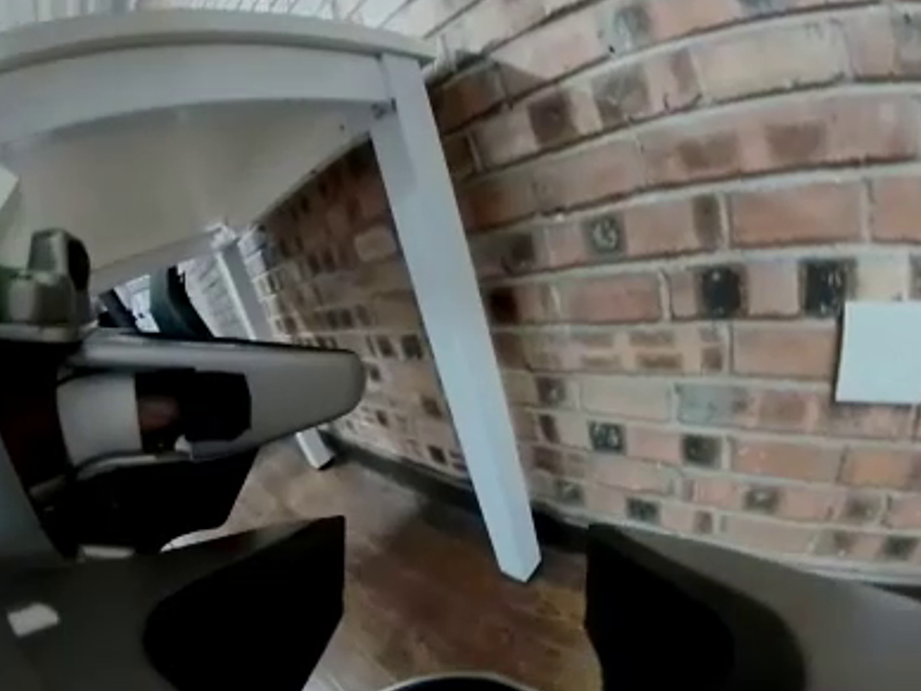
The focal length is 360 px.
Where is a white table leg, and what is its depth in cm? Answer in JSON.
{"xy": [409, 146], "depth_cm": 31.0}
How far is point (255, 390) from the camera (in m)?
0.092
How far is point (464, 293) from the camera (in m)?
0.373
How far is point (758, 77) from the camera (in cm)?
18.3
